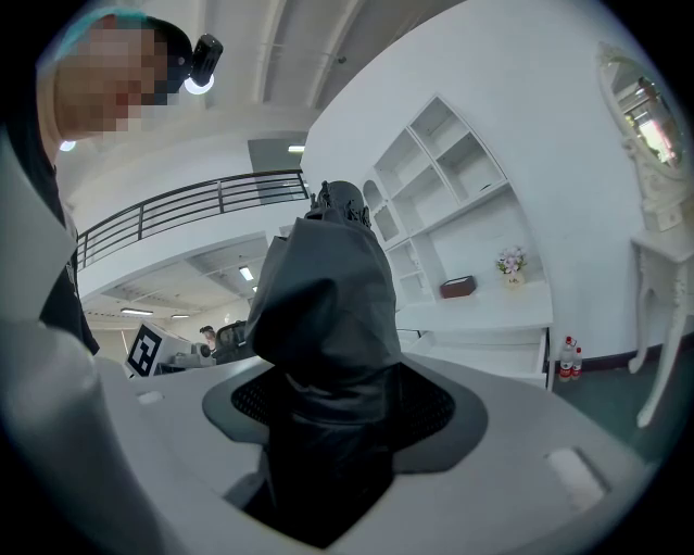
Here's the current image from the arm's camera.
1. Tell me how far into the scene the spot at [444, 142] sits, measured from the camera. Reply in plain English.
Estimated at 0.81 meters.
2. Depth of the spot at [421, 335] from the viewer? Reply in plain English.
Looks like 0.81 meters.
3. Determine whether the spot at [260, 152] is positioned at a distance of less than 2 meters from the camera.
no
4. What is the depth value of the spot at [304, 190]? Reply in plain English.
Roughly 2.89 meters from the viewpoint.
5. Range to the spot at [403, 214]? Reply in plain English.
The camera is 1.12 meters from the spot at [403, 214].
